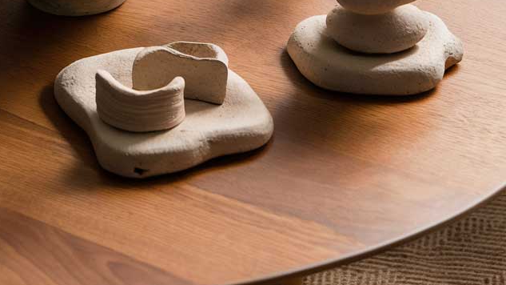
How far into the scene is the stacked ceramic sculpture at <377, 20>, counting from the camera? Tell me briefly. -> It's about 1.68 metres away.
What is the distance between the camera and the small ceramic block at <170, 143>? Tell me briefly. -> Depth: 1.55 metres.
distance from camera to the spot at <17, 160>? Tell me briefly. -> Estimated at 1.57 metres.
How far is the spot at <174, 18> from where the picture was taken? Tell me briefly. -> About 1.79 metres.
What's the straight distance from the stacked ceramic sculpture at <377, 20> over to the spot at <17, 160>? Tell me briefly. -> Approximately 0.38 metres.
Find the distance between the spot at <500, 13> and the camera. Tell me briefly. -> It's roughly 1.80 metres from the lens.
